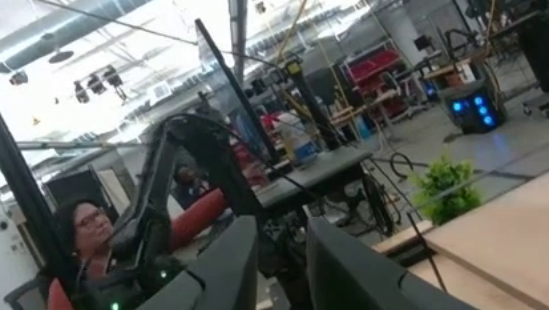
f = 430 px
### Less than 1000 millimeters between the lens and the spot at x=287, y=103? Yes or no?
no

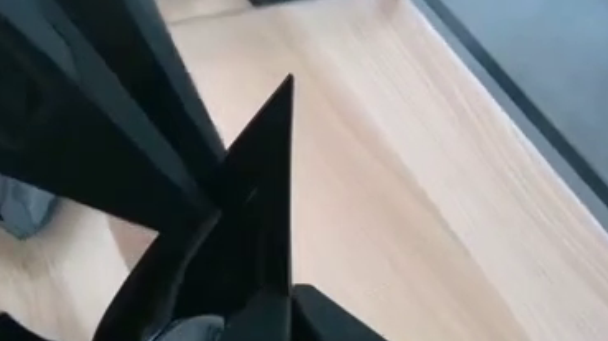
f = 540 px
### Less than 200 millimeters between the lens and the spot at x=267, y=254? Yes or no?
yes

